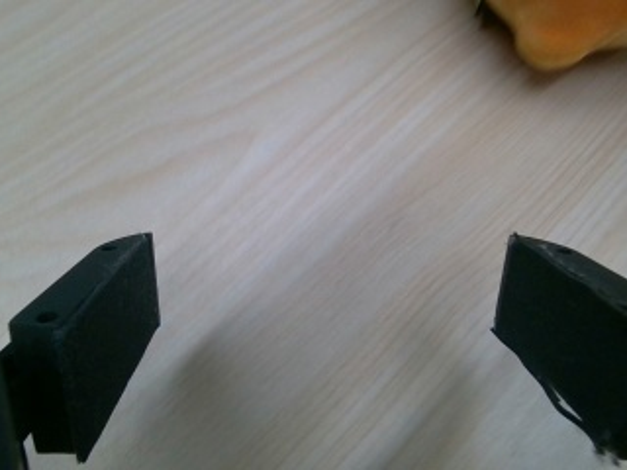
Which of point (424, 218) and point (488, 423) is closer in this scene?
point (488, 423)

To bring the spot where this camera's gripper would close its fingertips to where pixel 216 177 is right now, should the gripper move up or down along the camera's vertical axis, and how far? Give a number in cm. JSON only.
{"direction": "up", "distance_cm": 2.7}

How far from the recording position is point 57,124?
0.492ft

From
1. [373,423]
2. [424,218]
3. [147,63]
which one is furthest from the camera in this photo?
[147,63]

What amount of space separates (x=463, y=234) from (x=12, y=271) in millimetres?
136

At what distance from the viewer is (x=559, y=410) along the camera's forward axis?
108 mm

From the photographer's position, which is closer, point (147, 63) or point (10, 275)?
point (10, 275)

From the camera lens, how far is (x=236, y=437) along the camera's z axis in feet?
0.34

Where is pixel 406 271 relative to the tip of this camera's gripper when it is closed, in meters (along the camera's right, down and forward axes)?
(0.024, 0.003, 0.012)

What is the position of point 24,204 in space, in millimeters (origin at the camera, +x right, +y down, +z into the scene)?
(-94, -10, 133)

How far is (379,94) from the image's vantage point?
0.16 meters

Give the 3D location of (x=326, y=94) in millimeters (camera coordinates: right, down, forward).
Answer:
(5, -53, 160)

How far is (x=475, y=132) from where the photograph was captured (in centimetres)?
15.3

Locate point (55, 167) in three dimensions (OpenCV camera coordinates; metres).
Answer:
(-0.088, -0.023, 0.141)

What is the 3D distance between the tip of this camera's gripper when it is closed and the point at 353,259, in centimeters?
1.6

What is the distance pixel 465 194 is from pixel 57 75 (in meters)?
0.16

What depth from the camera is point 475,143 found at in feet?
0.49

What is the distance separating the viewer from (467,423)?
0.11 meters

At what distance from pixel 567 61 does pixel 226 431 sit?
171mm

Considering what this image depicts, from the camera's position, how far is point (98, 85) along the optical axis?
0.16 meters

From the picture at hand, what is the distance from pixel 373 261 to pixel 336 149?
44 millimetres

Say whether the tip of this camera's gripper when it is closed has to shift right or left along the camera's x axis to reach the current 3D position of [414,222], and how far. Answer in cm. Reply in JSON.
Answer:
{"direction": "right", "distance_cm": 2.8}

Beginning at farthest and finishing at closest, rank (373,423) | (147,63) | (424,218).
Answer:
1. (147,63)
2. (424,218)
3. (373,423)

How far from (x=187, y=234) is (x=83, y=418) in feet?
0.23

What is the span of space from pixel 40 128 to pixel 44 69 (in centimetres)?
3.3

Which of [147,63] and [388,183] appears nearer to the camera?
[388,183]

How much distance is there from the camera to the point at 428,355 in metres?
0.11
